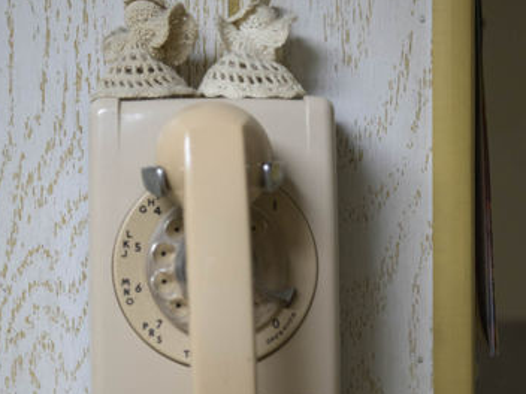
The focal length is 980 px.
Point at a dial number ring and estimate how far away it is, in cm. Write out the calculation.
Pixel: (166, 273)
Edge pixels: (112, 278), (316, 267)
Size in the image = sqrt((316 - 112)^2 + (278 - 267)^2) = 204 px
Actual size: about 10.6 cm
Distance = focal length * actual size / size in the image = 980 * 10.6 / 204 = 50.9 cm
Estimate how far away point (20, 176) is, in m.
0.55
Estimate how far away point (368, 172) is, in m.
0.55
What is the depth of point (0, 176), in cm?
55.5
